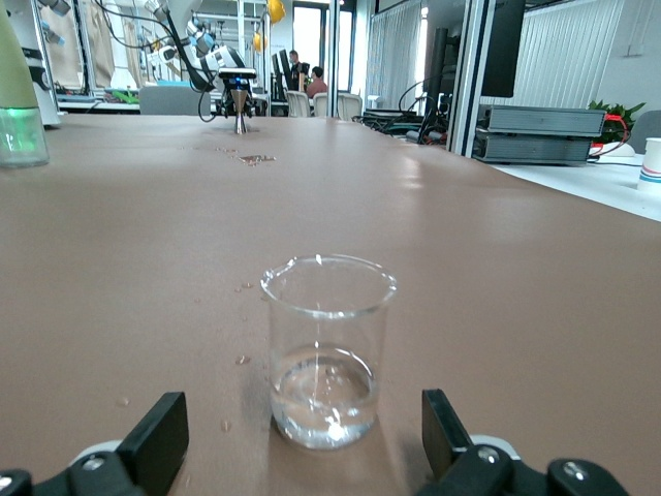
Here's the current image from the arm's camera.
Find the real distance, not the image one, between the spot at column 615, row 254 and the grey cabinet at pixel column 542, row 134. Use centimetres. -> 61.4 centimetres
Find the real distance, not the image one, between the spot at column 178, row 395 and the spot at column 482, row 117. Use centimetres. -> 89.9 centimetres
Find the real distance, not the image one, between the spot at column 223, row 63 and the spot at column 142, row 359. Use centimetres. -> 118.1 centimetres
